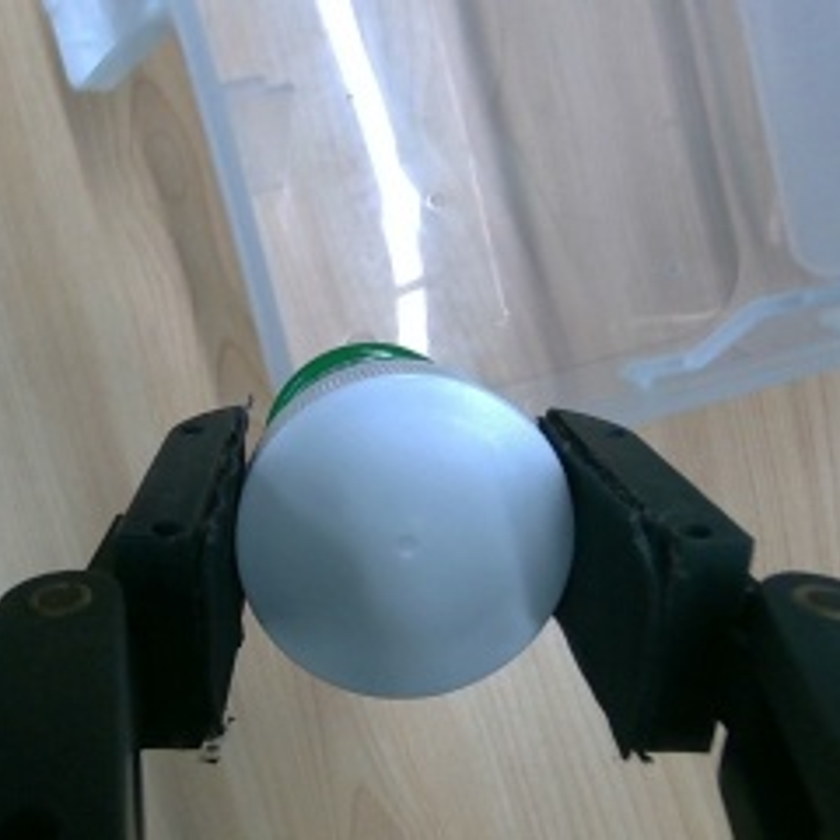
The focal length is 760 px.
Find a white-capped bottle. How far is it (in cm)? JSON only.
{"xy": [393, 537], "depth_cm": 8.7}
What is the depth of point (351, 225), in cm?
27.4
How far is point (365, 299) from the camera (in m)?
0.275
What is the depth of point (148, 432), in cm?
27.3
